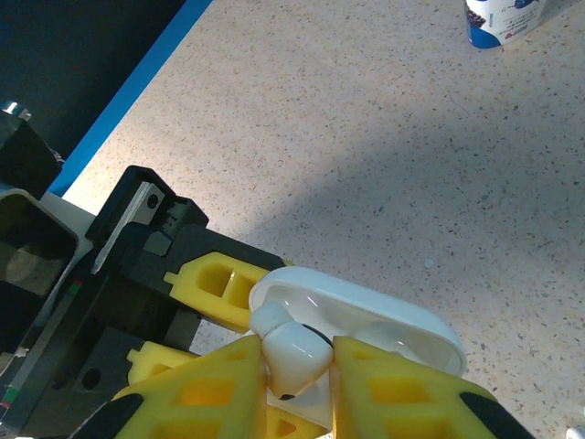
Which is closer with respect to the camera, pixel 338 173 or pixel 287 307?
pixel 287 307

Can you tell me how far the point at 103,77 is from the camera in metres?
0.538

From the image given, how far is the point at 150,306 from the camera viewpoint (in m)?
0.137

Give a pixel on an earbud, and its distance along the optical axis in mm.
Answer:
(292,352), 83 mm

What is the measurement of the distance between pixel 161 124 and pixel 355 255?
325mm

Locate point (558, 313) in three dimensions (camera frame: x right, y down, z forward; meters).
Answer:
(0.189, 0.064, 0.253)

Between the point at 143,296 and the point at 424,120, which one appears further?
the point at 424,120

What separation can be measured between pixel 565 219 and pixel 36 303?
0.325 metres

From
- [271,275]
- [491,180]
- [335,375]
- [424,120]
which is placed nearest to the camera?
[335,375]

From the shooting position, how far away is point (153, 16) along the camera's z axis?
53.8 cm

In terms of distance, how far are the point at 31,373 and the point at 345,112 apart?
0.336 metres

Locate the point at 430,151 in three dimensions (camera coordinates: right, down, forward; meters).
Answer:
(0.124, -0.065, 0.324)

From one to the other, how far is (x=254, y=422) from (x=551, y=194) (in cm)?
30.3

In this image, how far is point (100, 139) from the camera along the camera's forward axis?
53.7 centimetres

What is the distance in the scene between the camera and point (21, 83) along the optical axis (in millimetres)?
472

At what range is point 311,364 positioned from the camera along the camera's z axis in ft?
0.270

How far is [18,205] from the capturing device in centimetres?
7.2

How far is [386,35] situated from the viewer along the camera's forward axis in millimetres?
378
